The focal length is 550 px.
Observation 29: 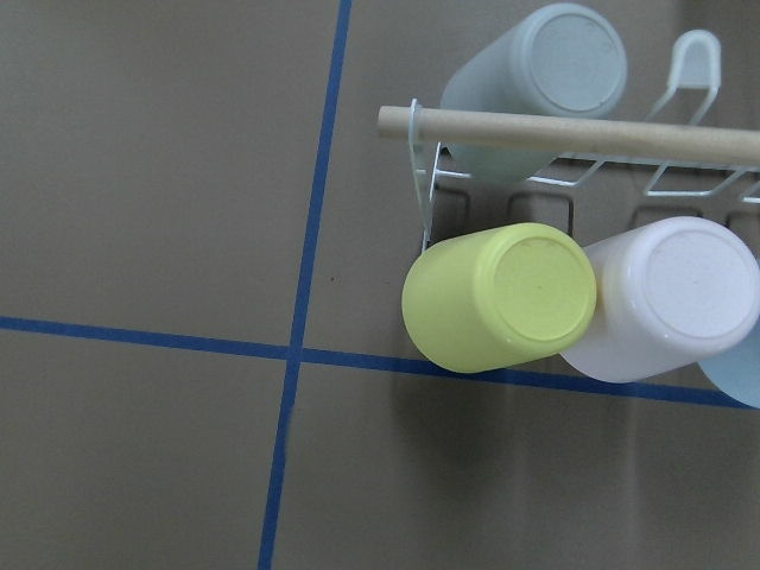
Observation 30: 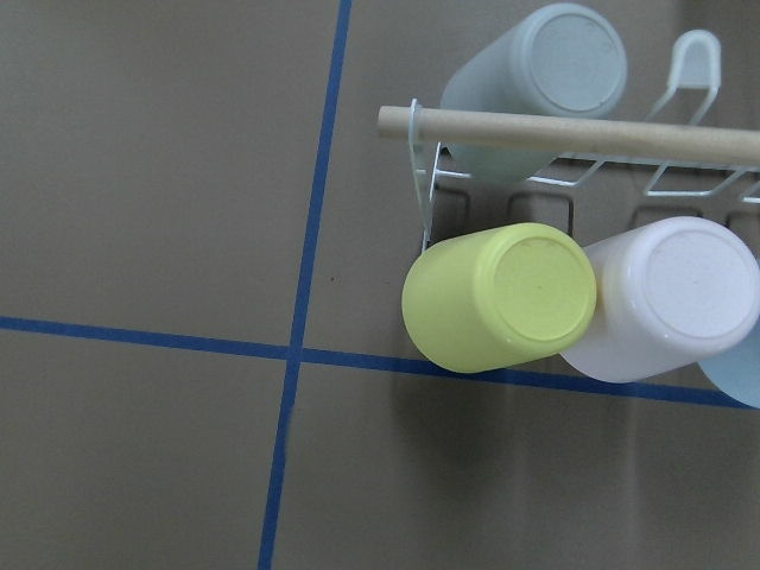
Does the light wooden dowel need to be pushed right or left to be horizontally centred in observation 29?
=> left
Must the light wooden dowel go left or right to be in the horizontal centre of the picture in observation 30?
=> left
